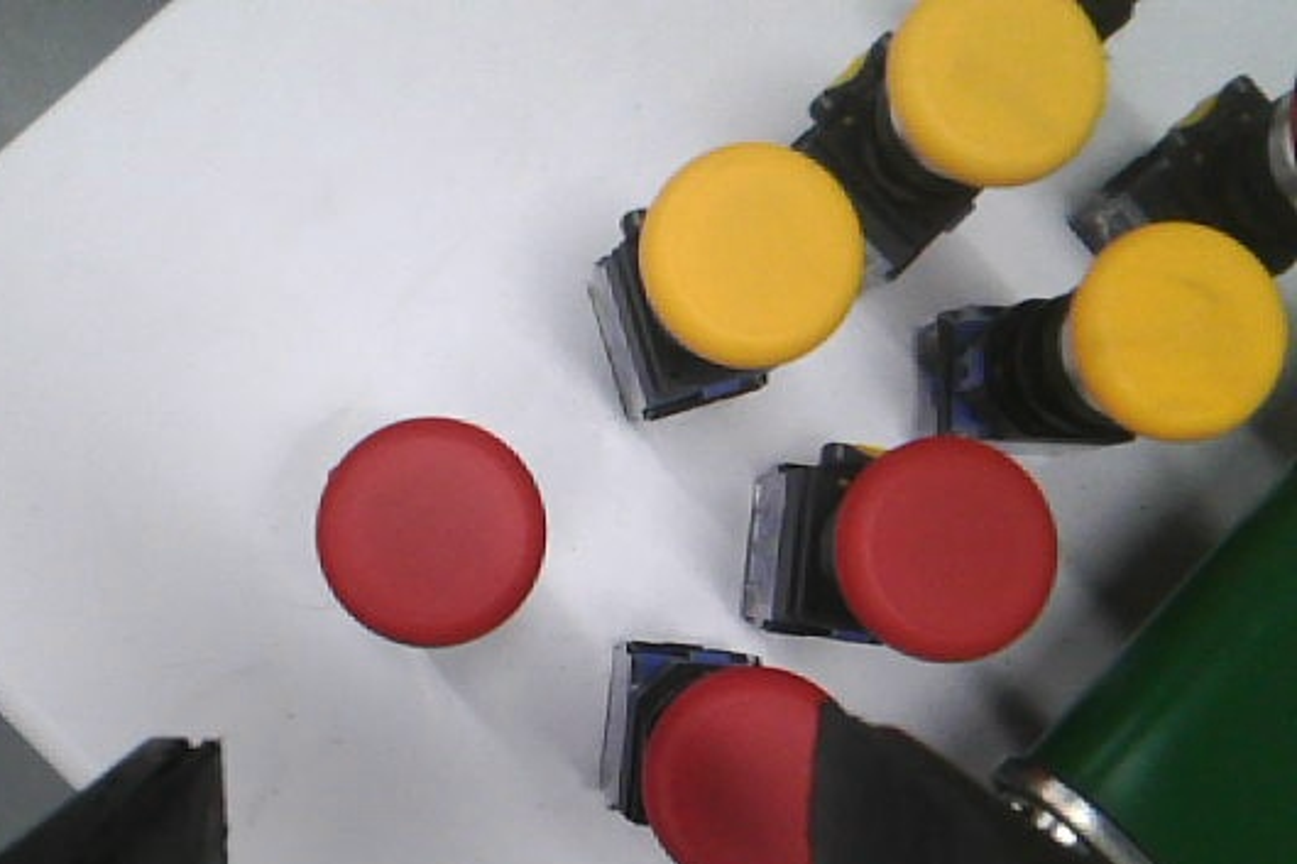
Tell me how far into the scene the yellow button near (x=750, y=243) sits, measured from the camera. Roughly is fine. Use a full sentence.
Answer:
In camera coordinates, the yellow button near (x=750, y=243) has a depth of 20 centimeters.
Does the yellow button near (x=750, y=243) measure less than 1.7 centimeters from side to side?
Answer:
no
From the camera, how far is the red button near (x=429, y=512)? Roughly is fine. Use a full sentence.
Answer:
The depth at the red button near (x=429, y=512) is 20 centimeters.
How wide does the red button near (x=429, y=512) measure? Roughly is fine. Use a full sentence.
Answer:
For the red button near (x=429, y=512), the width is 4 centimeters.
